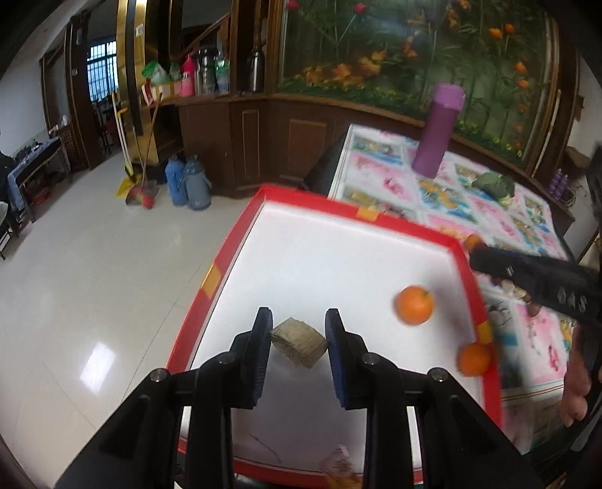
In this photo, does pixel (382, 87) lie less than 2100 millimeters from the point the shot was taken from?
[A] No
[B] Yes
[B]
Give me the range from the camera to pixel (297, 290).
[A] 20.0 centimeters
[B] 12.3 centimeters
[A]
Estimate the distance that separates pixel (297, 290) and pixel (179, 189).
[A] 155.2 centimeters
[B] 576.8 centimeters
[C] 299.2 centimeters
[A]
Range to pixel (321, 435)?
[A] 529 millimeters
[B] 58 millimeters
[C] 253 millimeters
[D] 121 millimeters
[D]
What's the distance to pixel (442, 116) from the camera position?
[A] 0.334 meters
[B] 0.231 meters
[A]
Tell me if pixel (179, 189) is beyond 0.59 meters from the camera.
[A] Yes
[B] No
[A]
